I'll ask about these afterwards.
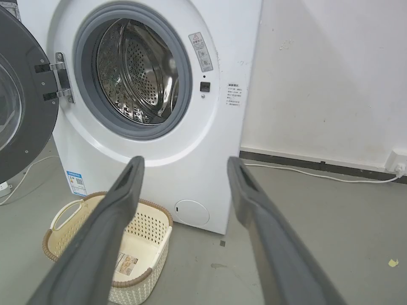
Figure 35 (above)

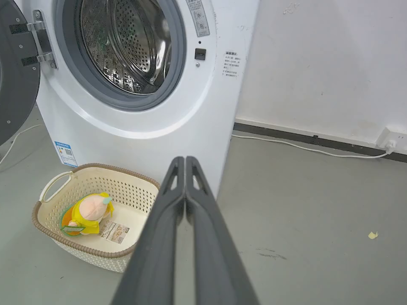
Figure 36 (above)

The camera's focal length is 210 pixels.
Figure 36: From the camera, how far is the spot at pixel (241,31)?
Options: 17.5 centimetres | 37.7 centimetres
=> 37.7 centimetres
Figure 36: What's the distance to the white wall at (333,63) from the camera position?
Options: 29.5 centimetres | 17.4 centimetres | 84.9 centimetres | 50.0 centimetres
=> 84.9 centimetres
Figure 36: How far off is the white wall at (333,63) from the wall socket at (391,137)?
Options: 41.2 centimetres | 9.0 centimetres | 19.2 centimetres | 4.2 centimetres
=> 41.2 centimetres
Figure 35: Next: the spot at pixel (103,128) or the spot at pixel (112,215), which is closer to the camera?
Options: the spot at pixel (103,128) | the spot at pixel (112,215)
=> the spot at pixel (112,215)
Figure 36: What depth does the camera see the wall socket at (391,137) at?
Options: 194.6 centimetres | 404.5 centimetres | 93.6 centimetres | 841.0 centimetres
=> 93.6 centimetres
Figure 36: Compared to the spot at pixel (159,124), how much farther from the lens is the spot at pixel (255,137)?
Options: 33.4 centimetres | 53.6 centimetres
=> 53.6 centimetres
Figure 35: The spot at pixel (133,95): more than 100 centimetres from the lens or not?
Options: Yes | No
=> No
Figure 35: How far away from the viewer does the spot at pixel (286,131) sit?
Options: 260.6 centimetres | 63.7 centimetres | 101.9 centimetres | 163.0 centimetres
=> 101.9 centimetres
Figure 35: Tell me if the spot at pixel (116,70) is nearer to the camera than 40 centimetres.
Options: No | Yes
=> No
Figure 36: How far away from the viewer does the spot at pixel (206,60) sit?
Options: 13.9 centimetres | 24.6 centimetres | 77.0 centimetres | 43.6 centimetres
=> 43.6 centimetres
